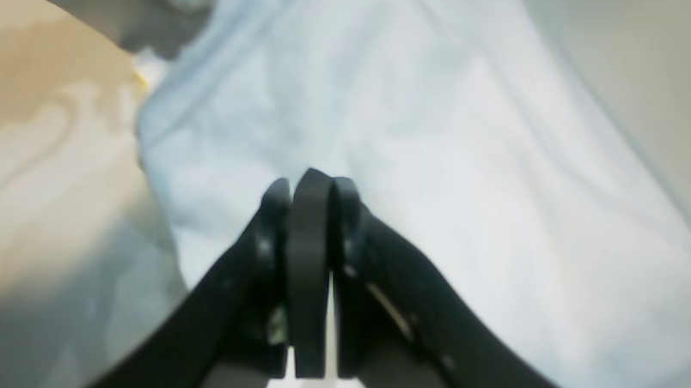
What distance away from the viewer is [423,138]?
21.9 centimetres

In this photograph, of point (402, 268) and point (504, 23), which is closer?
point (402, 268)

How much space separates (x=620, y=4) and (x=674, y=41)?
2.7 cm

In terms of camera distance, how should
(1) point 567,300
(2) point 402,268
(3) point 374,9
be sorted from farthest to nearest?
(3) point 374,9 > (1) point 567,300 > (2) point 402,268

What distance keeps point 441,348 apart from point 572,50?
0.183 meters

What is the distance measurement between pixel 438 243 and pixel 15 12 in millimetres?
375

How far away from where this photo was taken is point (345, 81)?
0.801 ft

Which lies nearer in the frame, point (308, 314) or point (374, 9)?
point (308, 314)

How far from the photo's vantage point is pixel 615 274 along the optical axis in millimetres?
174

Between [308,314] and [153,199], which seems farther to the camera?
[153,199]

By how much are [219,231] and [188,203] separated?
0.027 m

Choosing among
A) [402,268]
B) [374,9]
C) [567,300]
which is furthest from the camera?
[374,9]

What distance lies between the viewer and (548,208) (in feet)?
0.623

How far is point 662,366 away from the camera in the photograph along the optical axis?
15.9cm

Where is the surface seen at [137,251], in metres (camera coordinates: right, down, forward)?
(-0.115, 0.032, 0.260)

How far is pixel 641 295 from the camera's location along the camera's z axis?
16.8cm

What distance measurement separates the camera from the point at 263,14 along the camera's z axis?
276 mm

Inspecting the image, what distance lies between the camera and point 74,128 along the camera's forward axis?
0.308 m

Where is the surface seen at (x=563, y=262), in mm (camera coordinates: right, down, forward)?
(85, 27, 181)

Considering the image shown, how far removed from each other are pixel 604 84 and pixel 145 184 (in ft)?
0.774

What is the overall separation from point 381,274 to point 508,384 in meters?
0.030

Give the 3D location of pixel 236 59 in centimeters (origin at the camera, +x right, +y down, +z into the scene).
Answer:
(-6.0, -7.4, 27.2)

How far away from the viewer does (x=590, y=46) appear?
0.668 feet
